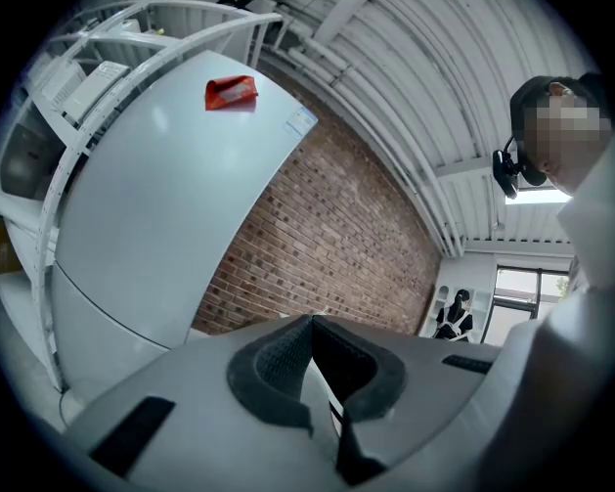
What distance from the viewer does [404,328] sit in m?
1.904

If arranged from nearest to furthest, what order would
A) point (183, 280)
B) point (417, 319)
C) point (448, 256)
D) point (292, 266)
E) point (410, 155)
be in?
point (183, 280) < point (292, 266) < point (410, 155) < point (417, 319) < point (448, 256)

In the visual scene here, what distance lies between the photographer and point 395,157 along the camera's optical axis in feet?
4.290

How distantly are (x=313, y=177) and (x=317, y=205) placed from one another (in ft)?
0.750

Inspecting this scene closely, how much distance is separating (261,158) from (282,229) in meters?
0.679

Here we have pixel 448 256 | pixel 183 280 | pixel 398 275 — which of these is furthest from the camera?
pixel 448 256

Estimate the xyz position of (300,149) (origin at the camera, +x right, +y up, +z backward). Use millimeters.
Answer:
(-56, 757, -1031)

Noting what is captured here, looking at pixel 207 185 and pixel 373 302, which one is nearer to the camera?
pixel 207 185

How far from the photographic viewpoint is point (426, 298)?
2.208 metres

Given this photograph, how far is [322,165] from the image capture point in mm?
1123

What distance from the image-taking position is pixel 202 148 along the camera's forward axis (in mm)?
279

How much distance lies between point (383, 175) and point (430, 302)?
7.960 ft

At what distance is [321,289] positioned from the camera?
3.886ft

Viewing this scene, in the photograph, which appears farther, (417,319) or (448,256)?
(448,256)

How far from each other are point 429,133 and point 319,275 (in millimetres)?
1935

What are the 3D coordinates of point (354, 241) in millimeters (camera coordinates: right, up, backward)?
(428, 44, -1309)

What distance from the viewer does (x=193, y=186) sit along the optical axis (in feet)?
0.929

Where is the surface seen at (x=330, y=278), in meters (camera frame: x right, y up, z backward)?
(0.197, -0.273, -1.220)

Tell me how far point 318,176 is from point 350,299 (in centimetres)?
114.2

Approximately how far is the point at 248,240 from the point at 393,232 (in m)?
1.537

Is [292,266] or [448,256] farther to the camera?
[448,256]

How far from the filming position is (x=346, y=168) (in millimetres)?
1232

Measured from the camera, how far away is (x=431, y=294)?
2247 millimetres
